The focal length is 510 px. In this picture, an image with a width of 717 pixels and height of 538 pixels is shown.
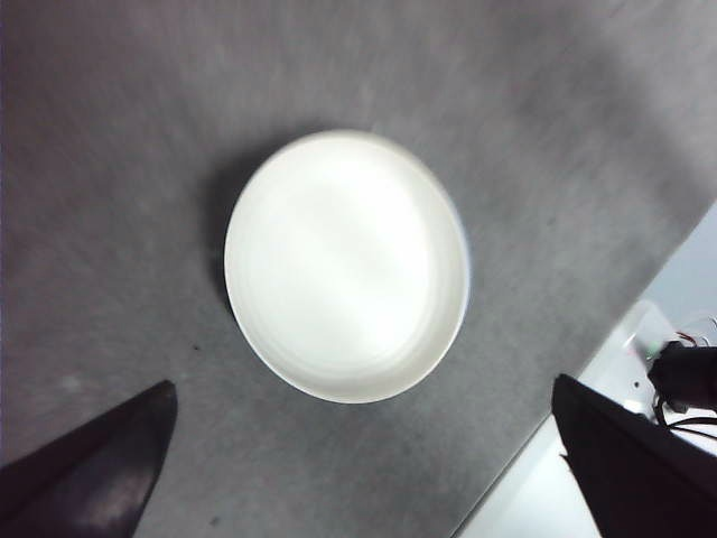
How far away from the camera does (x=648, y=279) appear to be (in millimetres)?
540

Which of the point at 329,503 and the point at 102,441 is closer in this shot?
the point at 102,441

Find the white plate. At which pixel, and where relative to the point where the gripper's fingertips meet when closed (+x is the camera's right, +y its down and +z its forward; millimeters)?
(348, 266), offset (-15, -32, 284)

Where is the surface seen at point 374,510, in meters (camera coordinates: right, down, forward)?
(0.006, 0.190, 0.403)

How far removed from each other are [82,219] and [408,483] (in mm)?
316

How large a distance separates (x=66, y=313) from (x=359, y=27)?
0.325m

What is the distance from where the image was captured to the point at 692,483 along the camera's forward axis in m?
0.075

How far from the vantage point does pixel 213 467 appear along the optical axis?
0.361 metres

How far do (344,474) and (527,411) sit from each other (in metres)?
0.180

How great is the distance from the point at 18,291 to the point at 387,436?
28.4cm

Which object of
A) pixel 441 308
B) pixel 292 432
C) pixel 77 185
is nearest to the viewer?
pixel 77 185

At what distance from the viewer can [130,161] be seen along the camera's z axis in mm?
365

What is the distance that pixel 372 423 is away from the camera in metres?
0.412

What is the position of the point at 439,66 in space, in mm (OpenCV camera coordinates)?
(67, -188, 472)

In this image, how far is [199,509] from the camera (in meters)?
0.356

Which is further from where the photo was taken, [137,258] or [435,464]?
[435,464]

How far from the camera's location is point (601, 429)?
0.098m

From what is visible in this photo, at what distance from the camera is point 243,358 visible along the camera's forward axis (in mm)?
378
